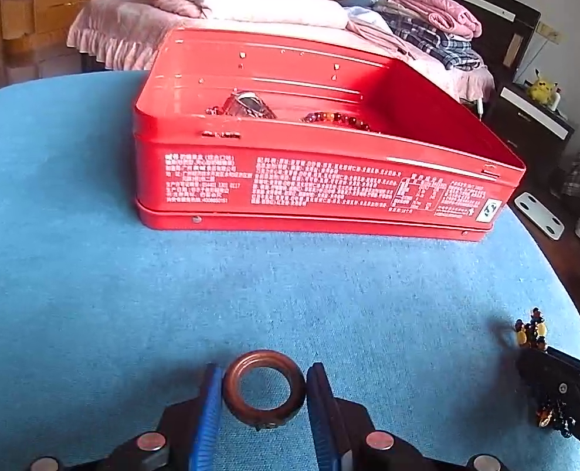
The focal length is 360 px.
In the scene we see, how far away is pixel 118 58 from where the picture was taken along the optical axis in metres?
1.211

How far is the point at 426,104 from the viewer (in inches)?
12.69

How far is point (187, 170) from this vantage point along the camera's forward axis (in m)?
0.166

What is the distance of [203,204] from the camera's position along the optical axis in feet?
0.599

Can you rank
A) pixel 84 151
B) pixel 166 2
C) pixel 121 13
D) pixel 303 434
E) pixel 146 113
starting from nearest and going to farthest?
pixel 303 434 → pixel 146 113 → pixel 84 151 → pixel 166 2 → pixel 121 13

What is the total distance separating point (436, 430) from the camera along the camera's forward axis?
0.132 metres

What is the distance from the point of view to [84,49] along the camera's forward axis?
154.6 cm

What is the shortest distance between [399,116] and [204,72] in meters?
0.209

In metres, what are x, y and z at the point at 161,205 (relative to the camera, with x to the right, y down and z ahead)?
(-0.066, -0.016, 0.178)

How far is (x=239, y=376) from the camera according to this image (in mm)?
118

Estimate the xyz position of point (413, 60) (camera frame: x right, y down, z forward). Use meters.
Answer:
(0.504, -0.722, 1.287)

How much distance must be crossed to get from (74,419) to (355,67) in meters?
0.397

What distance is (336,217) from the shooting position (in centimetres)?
20.5

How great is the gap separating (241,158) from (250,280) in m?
0.059

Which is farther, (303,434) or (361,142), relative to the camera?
(361,142)

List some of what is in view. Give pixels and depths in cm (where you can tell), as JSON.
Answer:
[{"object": "red bead string", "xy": [335, 119]}, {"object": "brown ring", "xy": [264, 396]}, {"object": "open red tin box", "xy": [323, 175], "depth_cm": 18.3}, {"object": "blue tabletop", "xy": [30, 292], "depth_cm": 14.0}]

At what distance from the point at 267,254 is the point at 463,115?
0.218 metres
